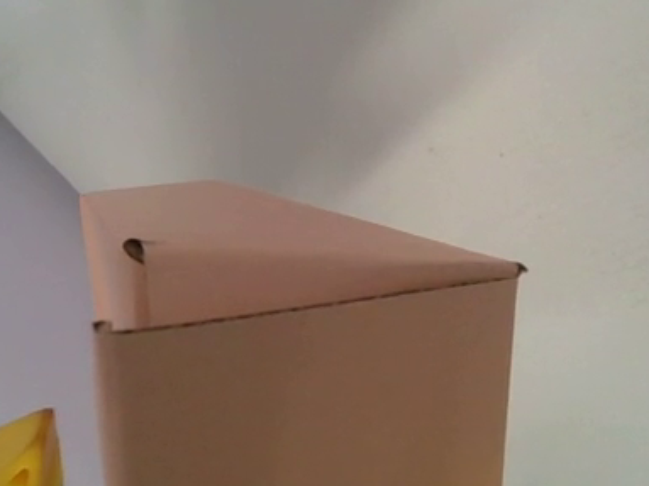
- distance from camera to point (478, 422): 6.7 centimeters.
- point (214, 58)–point (461, 259) distance: 29.8 centimeters.
- point (341, 481) to point (19, 407) dist: 77.9 centimeters.
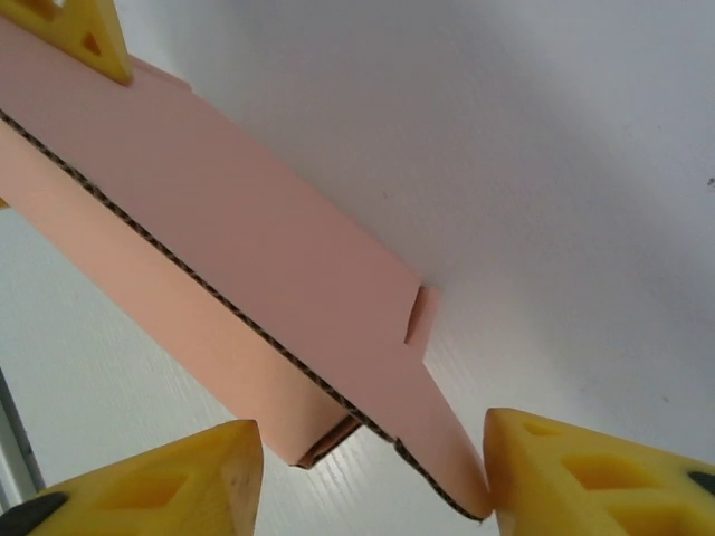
- distance from camera to point (660, 238): 17.3 centimeters.
- point (660, 238)–point (36, 485) distance: 35.7 centimeters.
- point (676, 217) to point (489, 78) dist: 9.6 centimeters.
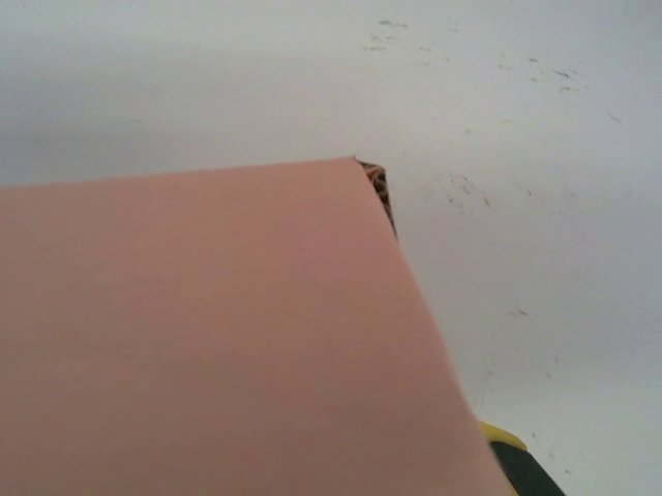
- distance from camera to point (22, 79): 19.4 centimeters.
- point (626, 399)–point (454, 21) distance: 27.4 centimeters.
- point (355, 145) to point (22, 79) dist: 17.0 centimeters.
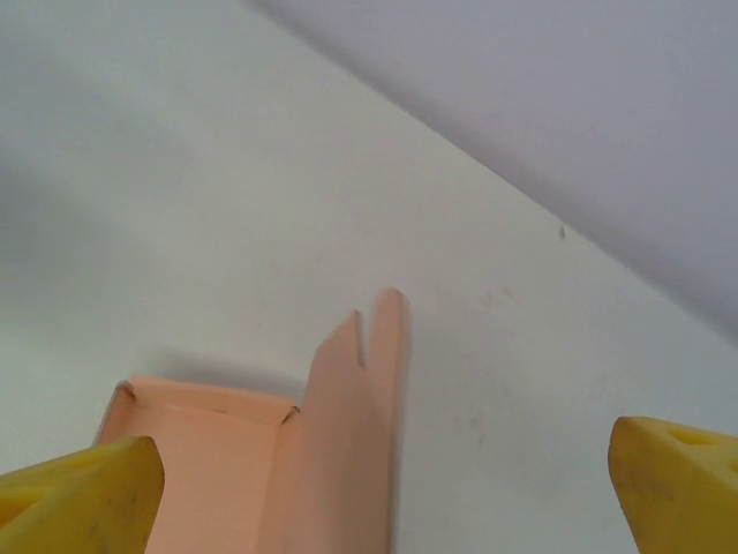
- distance from camera to point (156, 80): 42.5 centimeters.
- point (690, 22)–point (156, 80) distance: 44.2 centimeters.
- point (690, 432) to point (573, 436) dist: 33.9 centimeters.
